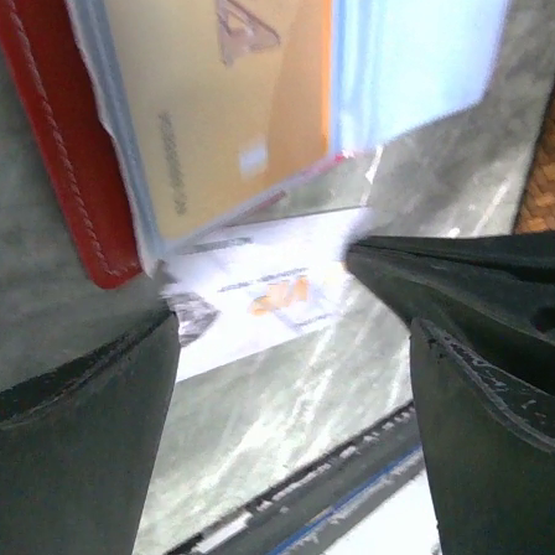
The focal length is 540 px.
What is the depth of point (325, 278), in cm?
20.1
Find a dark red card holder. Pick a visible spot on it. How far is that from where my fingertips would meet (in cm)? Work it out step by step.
Where the fingertips would meet: pixel (292, 326), depth ≈ 14.9 cm
Dark red card holder: pixel (32, 24), depth ≈ 8.5 cm
Ahead = object depth - fingertip depth = 8.5 - 14.9 = -6.4 cm
Right of the fingertips ≈ -3.9 cm
Down from the fingertips ≈ -5.6 cm
Straight-line distance = sqrt(ahead^2 + right^2 + down^2) = sqrt((-6.4)^2 + (-3.9)^2 + (-5.6)^2) = 9.4 cm
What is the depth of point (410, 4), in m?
0.14
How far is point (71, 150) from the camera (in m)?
0.10
